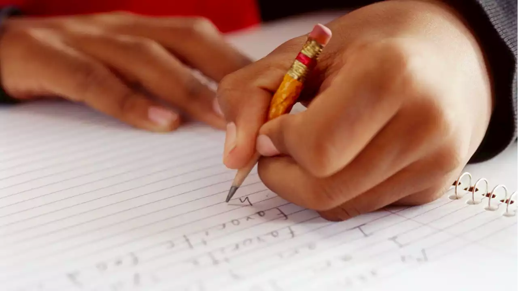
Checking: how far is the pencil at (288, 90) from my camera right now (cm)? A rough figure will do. 32 centimetres from the camera.
